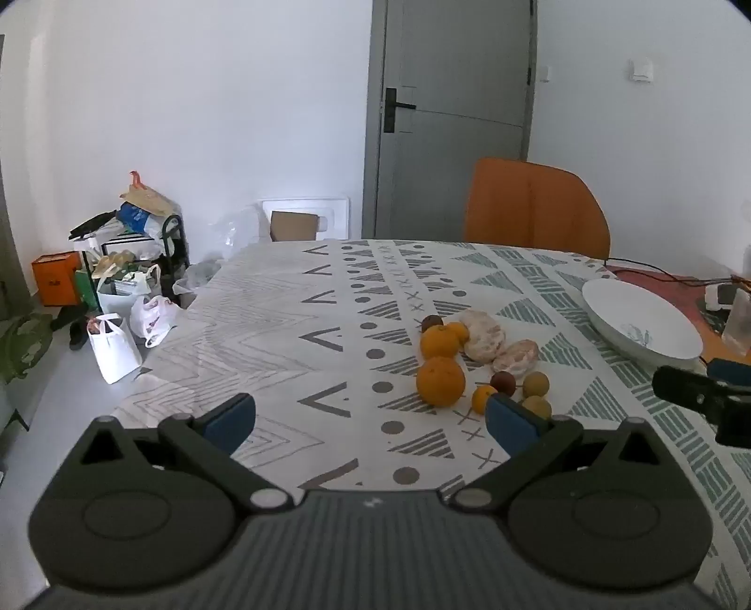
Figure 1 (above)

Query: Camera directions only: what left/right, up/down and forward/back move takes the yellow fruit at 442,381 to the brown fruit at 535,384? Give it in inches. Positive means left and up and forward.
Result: (-3.6, -0.4, 0.5)
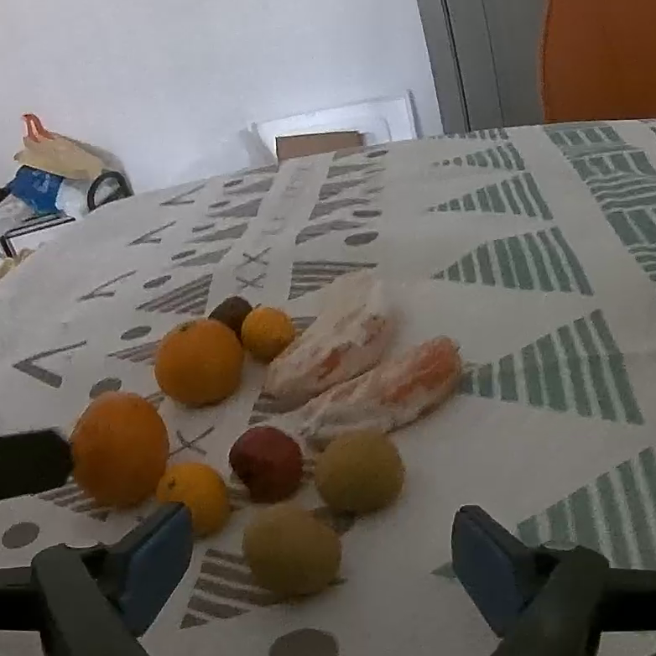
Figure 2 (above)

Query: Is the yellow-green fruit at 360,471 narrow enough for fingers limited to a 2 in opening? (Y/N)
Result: Y
